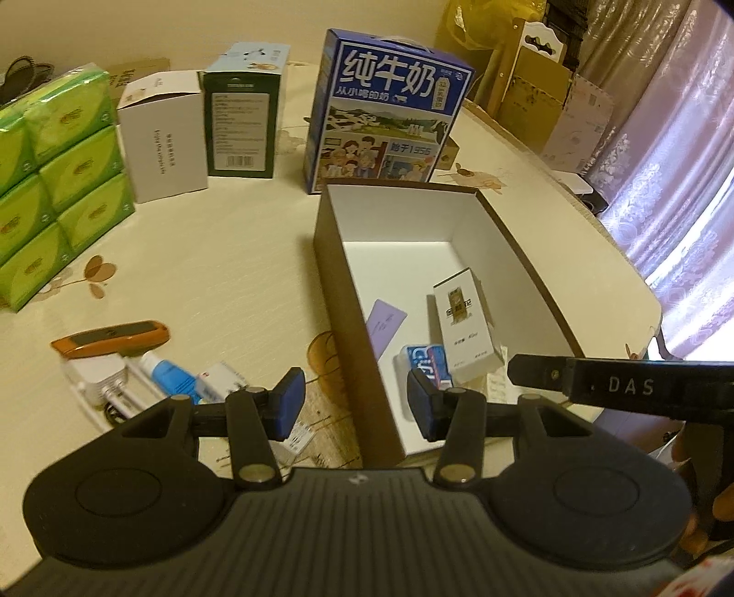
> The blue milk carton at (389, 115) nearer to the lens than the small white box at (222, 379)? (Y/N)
N.
